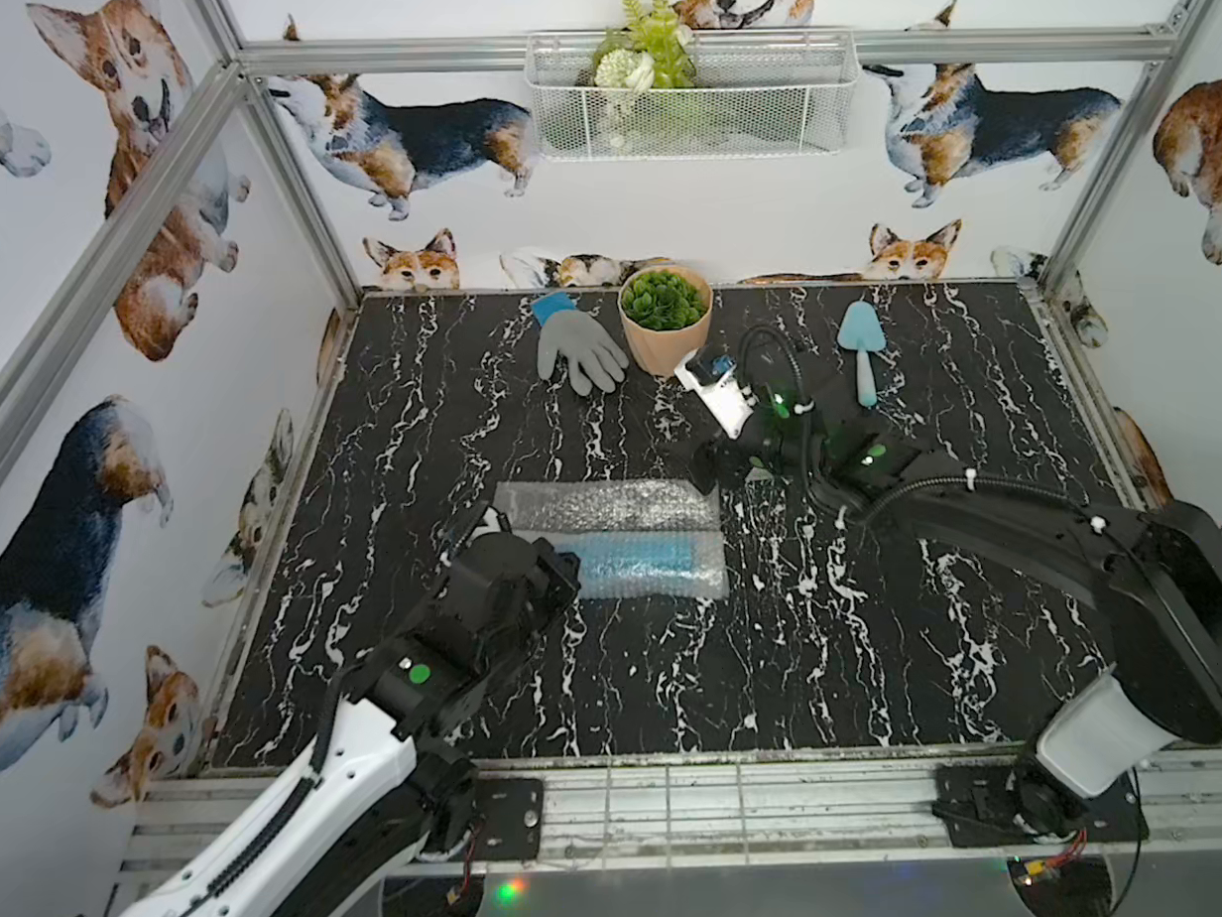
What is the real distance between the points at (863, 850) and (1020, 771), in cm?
18.3
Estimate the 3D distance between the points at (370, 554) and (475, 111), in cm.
60.7
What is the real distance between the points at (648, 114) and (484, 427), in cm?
49.5
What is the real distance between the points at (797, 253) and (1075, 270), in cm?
45.9
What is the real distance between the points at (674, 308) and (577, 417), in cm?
21.4
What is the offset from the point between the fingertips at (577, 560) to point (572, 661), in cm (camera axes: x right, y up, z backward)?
-1.1, -12.8, -3.9
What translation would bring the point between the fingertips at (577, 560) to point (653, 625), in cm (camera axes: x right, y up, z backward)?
8.2, -9.7, -6.6
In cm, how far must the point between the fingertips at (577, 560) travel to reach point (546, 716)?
17.5
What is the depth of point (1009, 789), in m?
0.758
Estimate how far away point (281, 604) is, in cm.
90.3
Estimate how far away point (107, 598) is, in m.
0.716
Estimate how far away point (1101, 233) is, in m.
1.162
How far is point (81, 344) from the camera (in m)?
0.653
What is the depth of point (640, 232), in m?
1.210
